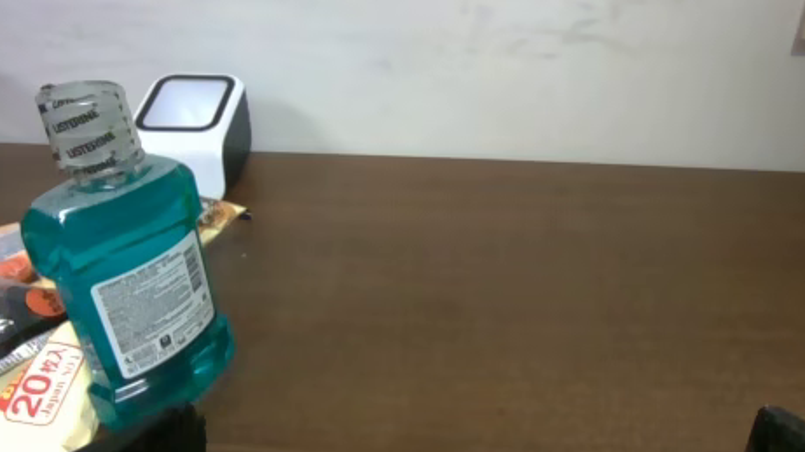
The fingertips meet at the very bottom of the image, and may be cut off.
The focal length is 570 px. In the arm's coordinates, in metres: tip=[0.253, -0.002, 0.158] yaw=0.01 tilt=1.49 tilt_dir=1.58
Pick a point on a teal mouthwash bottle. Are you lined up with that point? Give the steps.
Teal mouthwash bottle: at (126, 301)
Going straight down, the gripper lands: below the image
Error right in the image: about -0.160 m
Error up in the image: about 0.144 m
Image right, in the arm's axes = (cos(yaw), sin(yaw)) = (cos(0.01), sin(0.01)) = (1.000, 0.010)
Image up, in the arm's axes = (-sin(yaw), cos(yaw)) = (-0.010, 1.000)
Move = error right * image right + error up * image up = -0.160 * (1.000, 0.010) + 0.144 * (-0.010, 1.000) = (-0.161, 0.142) m
New position = tip + move = (0.253, -0.002) + (-0.161, 0.142) = (0.092, 0.140) m
Length of the move = sqrt((-0.161)^2 + 0.142^2) = 0.215 m
Lined up (within 0.02 m)? 0.215 >= 0.02, so no
